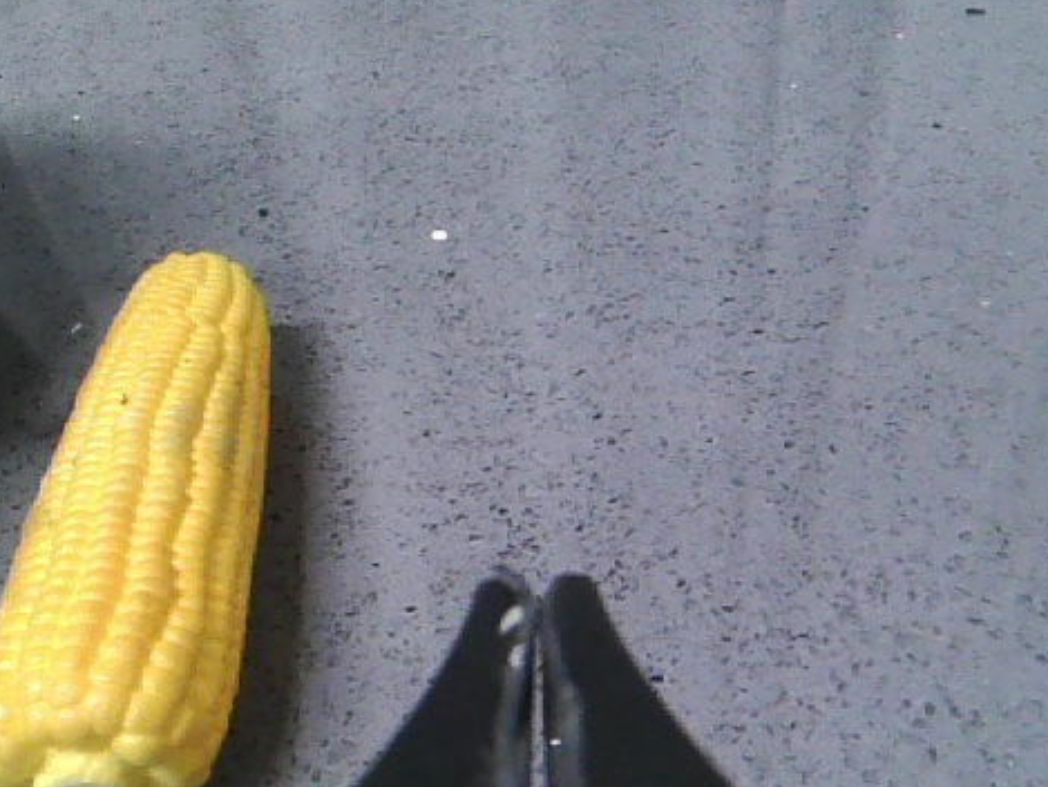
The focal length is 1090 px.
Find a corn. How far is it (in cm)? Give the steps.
Position in the image: (132, 528)
Endpoints: (28, 516), (252, 570)
Span in the image = √((252 - 28)² + (570 - 516)²) = 230 px
Actual span ≈ 4.7 cm
Depth = focal length · actual span / span in the image = 1090 · 4.7 / 230 = 22.3 cm
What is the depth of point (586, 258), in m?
0.366
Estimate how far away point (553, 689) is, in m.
0.091
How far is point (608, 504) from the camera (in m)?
0.285
